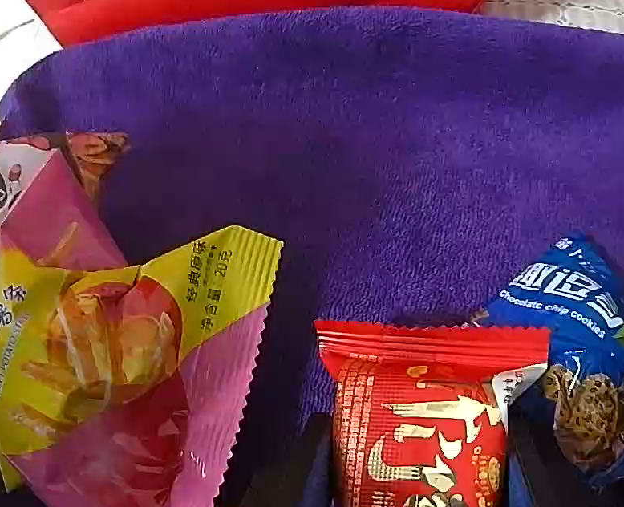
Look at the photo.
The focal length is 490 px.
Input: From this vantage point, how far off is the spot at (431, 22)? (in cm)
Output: ~14.6 cm.
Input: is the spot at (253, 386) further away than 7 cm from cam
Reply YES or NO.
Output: YES.
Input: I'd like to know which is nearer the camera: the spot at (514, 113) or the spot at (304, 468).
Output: The spot at (304, 468).
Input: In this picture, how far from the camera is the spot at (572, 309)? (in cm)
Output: ~10.7 cm.
